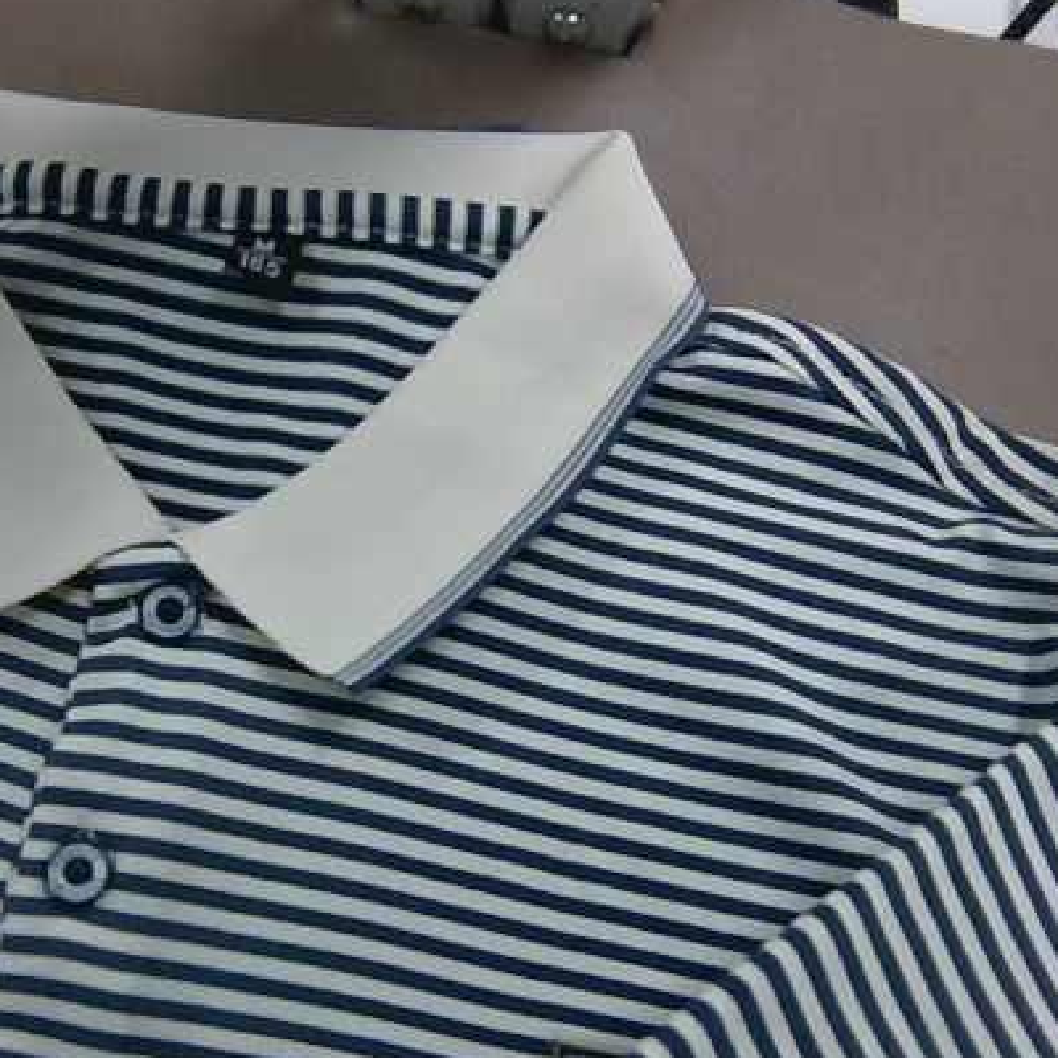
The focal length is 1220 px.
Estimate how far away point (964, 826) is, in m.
0.212
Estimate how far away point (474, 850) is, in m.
0.216
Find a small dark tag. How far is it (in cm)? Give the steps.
Pixel: (265, 260)
Opposite edges: (229, 256), (296, 269)
Span in the image = √((296 - 229)² + (269 - 256)²) = 68 px
Actual span ≈ 1.4 cm
Depth = focal length · actual span / span in the image = 1220 · 1.4 / 68 = 25.1 cm
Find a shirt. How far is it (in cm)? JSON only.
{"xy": [289, 710], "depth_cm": 22.4}
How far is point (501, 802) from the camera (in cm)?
21.9
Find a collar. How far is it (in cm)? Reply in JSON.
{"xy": [1, 495], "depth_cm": 23.3}
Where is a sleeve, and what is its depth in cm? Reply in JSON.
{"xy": [993, 1051], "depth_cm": 20.3}
